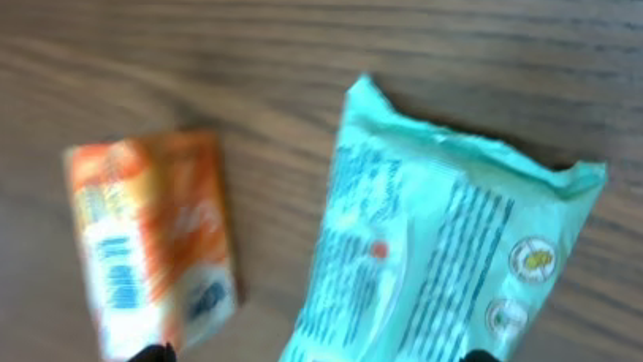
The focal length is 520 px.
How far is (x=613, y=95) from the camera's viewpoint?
15.1 centimetres

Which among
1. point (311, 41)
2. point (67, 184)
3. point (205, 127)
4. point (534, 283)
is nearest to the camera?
point (534, 283)

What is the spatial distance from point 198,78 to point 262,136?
0.118 feet

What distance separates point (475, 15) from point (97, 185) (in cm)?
13.1

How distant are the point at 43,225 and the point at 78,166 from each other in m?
0.109

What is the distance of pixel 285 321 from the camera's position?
20.4 centimetres

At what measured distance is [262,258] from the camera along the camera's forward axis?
0.204 meters

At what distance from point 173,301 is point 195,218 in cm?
3.2

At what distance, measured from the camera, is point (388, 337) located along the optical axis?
0.166 meters

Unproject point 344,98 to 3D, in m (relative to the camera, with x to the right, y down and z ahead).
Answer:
(0.008, -0.029, 0.182)

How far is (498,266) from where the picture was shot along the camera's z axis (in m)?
0.143

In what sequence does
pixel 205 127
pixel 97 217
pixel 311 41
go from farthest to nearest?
pixel 205 127 > pixel 311 41 > pixel 97 217

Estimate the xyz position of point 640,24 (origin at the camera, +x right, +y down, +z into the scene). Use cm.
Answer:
(9.1, -4.5, 14.6)

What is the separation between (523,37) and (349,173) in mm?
68

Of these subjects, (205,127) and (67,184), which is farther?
(67,184)

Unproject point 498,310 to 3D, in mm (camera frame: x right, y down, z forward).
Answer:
(50, 37, 145)

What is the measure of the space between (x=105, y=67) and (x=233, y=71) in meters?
0.065

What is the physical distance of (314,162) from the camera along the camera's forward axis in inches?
7.47

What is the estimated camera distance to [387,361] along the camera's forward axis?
0.550 feet

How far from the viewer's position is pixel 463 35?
0.539ft

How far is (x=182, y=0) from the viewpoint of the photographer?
20.2 centimetres

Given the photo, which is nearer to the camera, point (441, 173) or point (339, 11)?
point (441, 173)

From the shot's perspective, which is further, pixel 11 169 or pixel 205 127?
pixel 11 169
